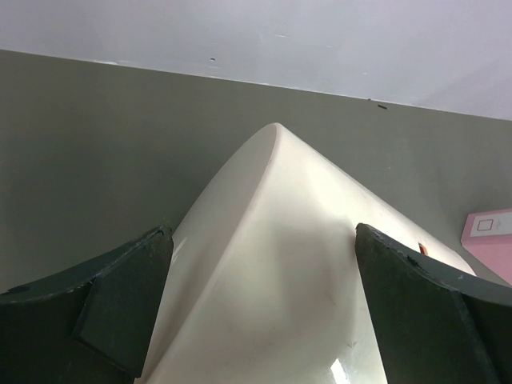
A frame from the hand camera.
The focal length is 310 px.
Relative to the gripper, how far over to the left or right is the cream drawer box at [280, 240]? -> right by 0.8cm
